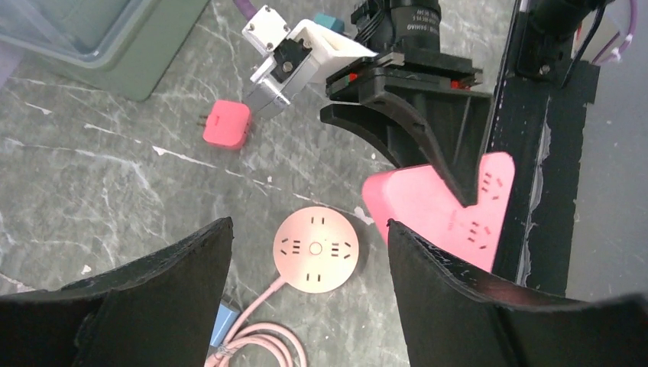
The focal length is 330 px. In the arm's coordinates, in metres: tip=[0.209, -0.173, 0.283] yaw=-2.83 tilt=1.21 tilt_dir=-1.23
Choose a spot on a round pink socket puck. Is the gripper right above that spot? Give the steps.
Round pink socket puck: pixel (315, 250)
Going straight down, the gripper lands at: (330, 267)
Offset right in the image: about -0.017 m
Offset up in the image: about 0.019 m
Image right, in the arm's axes = (cos(yaw), sin(yaw)) = (cos(-2.83), sin(-2.83)) = (-0.952, -0.307)
Image up, in the arm's axes = (-sin(yaw), cos(yaw)) = (0.307, -0.952)
Move = offset right * image right + offset up * image up = -0.017 * (-0.952, -0.307) + 0.019 * (0.307, -0.952) = (0.022, -0.013) m
Goal = tip + move = (0.209, -0.173) + (0.022, -0.013) = (0.231, -0.186) m
Length of the move = sqrt(0.022^2 + (-0.013)^2) = 0.026 m
Lined up (within 0.02 m)? 0.026 >= 0.02, so no
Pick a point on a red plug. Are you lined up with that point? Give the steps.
Red plug: pixel (230, 116)
Going straight down, the gripper lands at: (330, 267)
Offset right in the image: about -0.140 m
Offset up in the image: about 0.202 m
Image right, in the arm's axes = (cos(yaw), sin(yaw)) = (cos(-2.83), sin(-2.83)) = (-0.952, -0.307)
Image up, in the arm's axes = (-sin(yaw), cos(yaw)) = (0.307, -0.952)
Move = offset right * image right + offset up * image up = -0.140 * (-0.952, -0.307) + 0.202 * (0.307, -0.952) = (0.195, -0.149) m
Goal = tip + move = (0.209, -0.173) + (0.195, -0.149) = (0.404, -0.322) m
Length of the move = sqrt(0.195^2 + (-0.149)^2) = 0.245 m
Lined up (within 0.02 m)? 0.245 >= 0.02, so no
